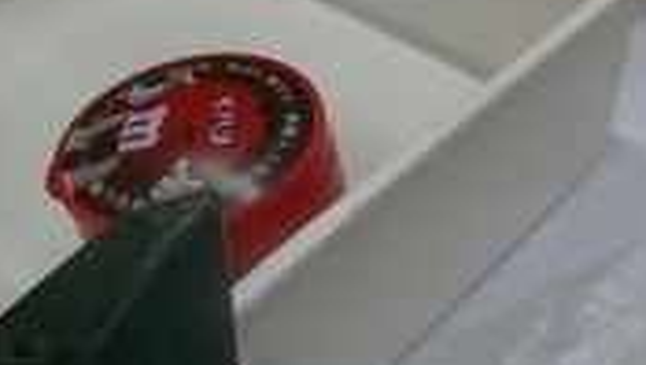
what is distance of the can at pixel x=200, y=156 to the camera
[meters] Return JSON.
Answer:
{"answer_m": 0.19}
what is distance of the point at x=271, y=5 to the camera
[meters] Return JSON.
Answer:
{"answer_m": 0.38}
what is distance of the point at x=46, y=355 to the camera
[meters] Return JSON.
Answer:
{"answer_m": 0.07}
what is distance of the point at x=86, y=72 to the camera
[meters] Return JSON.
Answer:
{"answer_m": 0.36}
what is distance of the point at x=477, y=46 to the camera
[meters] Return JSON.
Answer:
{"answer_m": 0.31}
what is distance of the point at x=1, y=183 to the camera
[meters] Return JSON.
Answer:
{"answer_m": 0.32}
